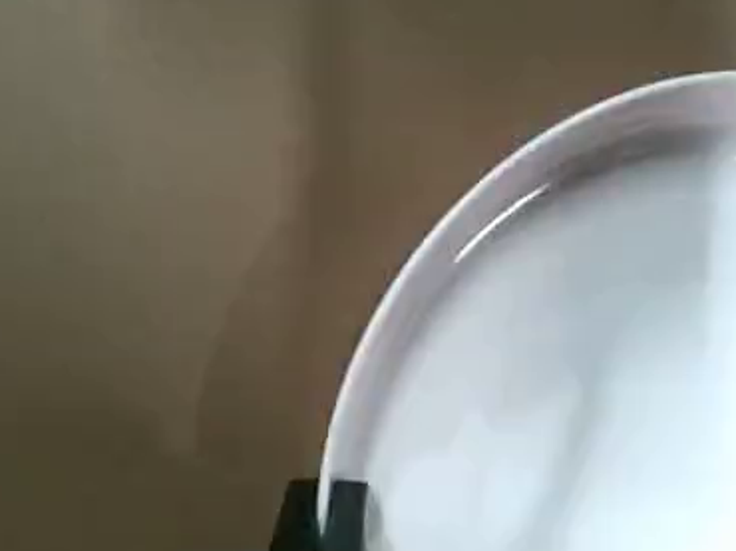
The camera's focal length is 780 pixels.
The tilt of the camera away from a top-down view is 17 degrees.
